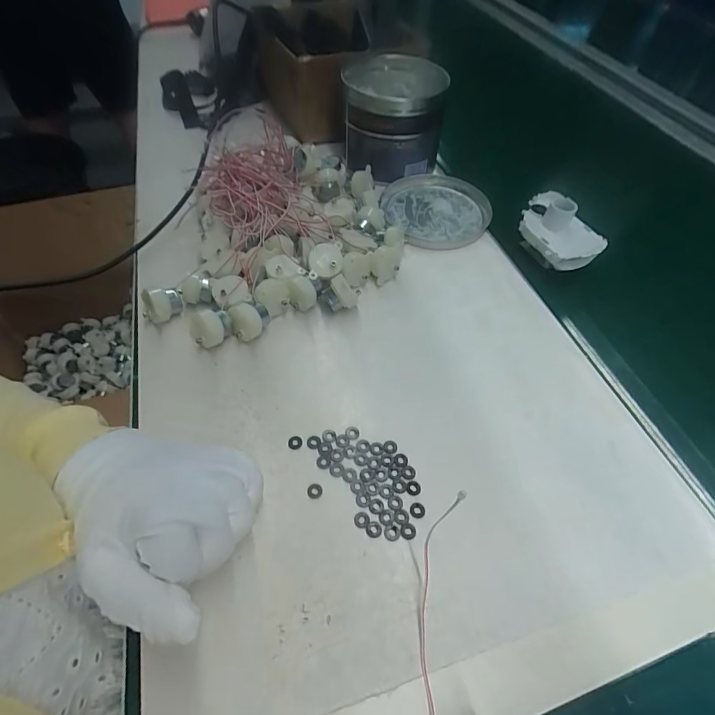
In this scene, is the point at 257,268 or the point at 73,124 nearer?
the point at 257,268

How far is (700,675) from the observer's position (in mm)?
234

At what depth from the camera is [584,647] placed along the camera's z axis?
240mm

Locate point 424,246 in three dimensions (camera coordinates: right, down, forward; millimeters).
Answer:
(76, -125, 454)

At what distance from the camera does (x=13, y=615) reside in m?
0.181

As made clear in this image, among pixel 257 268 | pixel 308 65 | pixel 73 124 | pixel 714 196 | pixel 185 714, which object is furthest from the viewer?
pixel 73 124

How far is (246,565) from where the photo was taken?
0.838 ft

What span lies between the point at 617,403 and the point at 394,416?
0.629ft

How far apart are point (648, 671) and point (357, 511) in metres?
0.190

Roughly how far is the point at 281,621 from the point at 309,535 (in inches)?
1.96

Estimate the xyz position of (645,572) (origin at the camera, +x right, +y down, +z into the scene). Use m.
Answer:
(0.187, 0.140, 0.262)

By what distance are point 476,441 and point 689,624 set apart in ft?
0.533

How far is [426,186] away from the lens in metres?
0.517

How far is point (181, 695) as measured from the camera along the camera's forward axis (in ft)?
0.713

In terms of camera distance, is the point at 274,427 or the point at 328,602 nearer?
the point at 328,602

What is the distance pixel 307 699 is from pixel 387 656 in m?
0.049

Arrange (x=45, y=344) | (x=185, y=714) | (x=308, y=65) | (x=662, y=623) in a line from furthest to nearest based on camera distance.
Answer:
(x=45, y=344)
(x=308, y=65)
(x=662, y=623)
(x=185, y=714)

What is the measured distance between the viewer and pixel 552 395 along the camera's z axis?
1.125ft

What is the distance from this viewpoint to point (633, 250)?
2.174ft

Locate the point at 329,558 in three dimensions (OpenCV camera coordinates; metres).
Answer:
(-0.018, 0.131, 0.263)

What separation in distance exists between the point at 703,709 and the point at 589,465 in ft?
0.463

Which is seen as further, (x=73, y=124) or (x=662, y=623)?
(x=73, y=124)

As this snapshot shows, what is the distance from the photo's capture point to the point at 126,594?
0.197m
